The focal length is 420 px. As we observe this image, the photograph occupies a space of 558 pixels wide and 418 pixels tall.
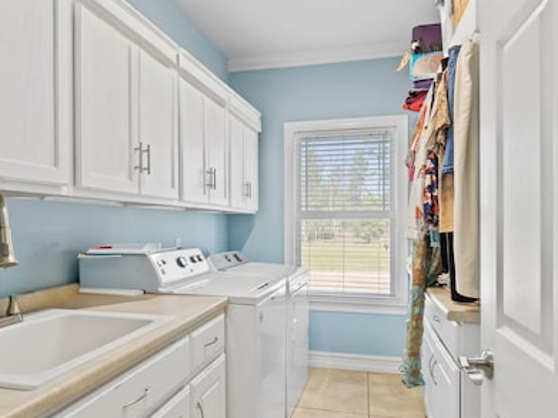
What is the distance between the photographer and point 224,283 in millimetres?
2355

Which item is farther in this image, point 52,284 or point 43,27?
point 52,284

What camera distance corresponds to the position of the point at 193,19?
316cm

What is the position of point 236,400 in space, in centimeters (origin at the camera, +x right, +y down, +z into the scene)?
(-20, 88, 189)

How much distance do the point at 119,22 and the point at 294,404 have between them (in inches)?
94.4

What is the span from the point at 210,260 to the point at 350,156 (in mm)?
1562

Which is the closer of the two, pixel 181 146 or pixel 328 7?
pixel 181 146

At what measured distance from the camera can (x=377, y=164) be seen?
145 inches

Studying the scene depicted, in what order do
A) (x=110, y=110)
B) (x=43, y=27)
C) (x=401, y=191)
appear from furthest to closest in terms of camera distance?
1. (x=401, y=191)
2. (x=110, y=110)
3. (x=43, y=27)

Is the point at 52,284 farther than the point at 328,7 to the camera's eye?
No

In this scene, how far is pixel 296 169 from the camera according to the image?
3.80m

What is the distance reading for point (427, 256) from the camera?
2165 millimetres

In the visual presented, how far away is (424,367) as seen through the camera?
2513 mm

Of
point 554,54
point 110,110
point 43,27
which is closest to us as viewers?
point 554,54

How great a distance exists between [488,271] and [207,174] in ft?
6.28

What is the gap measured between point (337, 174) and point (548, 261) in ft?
10.1

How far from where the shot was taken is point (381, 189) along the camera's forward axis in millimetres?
3646

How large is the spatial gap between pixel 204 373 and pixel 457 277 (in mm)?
1046

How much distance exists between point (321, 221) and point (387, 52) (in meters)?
1.48

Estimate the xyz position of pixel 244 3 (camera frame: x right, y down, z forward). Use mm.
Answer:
(-235, -1361, 2942)

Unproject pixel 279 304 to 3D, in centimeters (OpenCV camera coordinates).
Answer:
(0, 54, 234)

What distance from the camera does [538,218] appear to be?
0.74 meters

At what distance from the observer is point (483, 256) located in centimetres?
101
